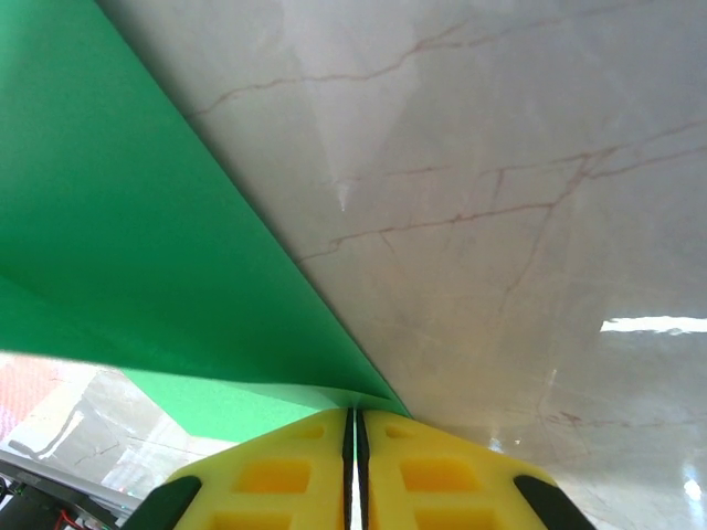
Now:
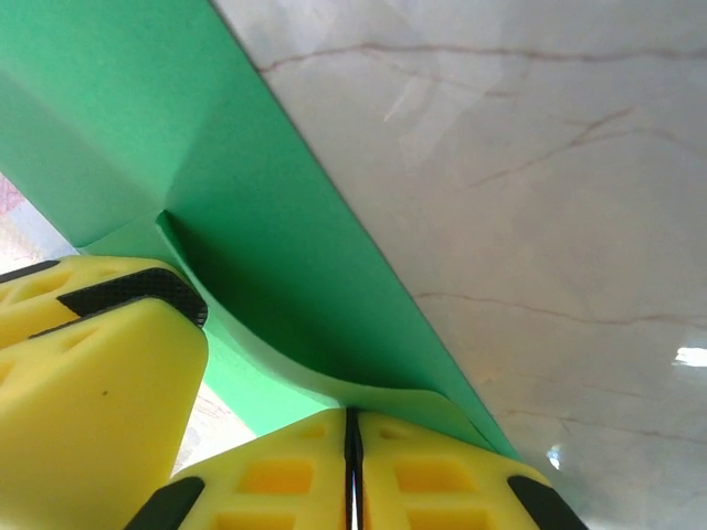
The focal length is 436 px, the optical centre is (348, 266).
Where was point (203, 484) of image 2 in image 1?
on the gripper
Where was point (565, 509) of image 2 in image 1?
on the gripper
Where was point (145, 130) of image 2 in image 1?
out of view
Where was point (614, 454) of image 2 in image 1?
[435, 263]
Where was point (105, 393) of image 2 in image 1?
out of view
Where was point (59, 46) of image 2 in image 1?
out of view
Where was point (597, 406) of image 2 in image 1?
[404, 201]
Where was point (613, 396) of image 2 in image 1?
[413, 180]
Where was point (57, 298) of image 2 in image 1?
out of view
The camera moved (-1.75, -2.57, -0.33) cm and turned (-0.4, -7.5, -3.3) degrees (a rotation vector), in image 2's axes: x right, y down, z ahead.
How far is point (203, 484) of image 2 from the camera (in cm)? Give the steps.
Same point in image 1: it moves with the camera, so can't triangulate
Estimated depth ≈ 6.1 cm
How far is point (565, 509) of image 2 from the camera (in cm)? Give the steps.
Same point in image 1: it moves with the camera, so can't triangulate
Estimated depth ≈ 5.4 cm
